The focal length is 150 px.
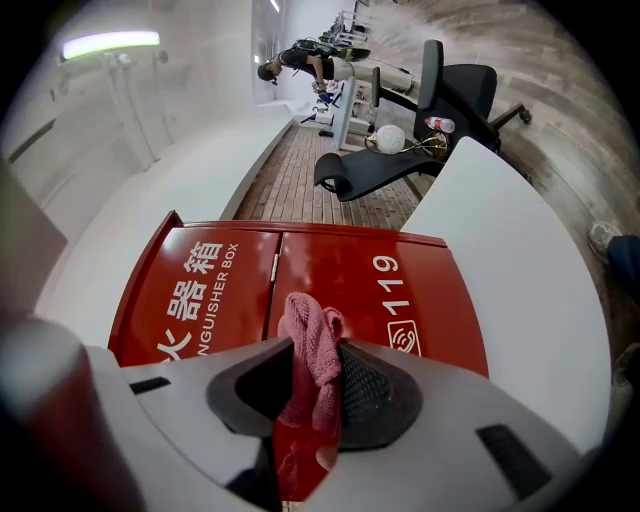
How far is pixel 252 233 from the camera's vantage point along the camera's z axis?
0.646 feet

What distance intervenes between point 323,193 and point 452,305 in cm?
98.7

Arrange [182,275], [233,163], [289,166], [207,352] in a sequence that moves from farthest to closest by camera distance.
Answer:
[289,166]
[233,163]
[182,275]
[207,352]

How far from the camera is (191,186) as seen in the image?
72.5 centimetres

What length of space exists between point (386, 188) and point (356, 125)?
2013mm

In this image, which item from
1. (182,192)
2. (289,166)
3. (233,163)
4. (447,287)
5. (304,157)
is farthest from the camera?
(304,157)

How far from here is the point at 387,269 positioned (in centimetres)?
18.6

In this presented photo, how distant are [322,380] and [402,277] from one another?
0.158 meters

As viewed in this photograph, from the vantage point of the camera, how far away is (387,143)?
0.514 m

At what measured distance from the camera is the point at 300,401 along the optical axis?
7.5 cm

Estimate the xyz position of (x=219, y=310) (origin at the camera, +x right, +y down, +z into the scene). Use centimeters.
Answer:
(-10.2, 5.0, 13.8)

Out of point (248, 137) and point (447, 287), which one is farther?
point (248, 137)

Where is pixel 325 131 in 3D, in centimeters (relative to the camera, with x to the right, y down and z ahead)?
(10.7, -185.8, 176.1)

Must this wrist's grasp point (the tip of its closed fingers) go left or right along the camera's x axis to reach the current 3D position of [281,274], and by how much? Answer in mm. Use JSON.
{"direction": "left", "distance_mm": 35}

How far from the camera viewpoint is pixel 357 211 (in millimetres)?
918

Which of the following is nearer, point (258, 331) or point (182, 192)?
point (258, 331)

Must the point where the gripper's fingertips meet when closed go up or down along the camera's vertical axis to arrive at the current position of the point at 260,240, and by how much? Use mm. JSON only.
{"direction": "up", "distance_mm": 82}

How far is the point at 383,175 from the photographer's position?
0.583 metres

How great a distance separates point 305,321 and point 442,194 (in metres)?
0.365

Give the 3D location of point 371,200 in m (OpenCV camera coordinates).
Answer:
(0.381, -0.441, 1.005)

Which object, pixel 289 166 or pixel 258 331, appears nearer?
pixel 258 331

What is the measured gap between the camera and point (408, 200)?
3.583 ft

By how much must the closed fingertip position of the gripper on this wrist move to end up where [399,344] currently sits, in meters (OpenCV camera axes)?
(0.092, 0.033, 0.030)

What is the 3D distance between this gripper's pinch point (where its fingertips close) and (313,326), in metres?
0.018

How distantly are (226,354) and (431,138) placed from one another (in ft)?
3.076

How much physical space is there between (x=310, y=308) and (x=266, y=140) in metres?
1.706

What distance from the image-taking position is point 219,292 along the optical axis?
148mm
